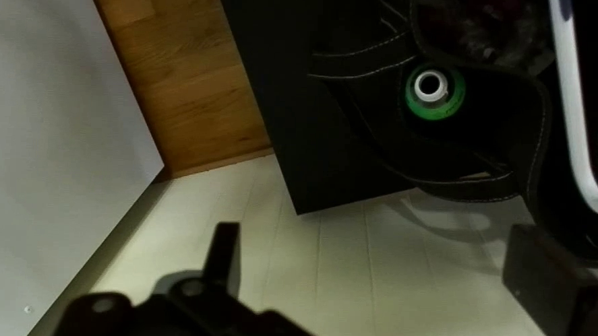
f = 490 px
What's the depth to the green bottle, in centimetres? Format: JSON
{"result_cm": 51.5}
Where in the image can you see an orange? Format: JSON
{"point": null}
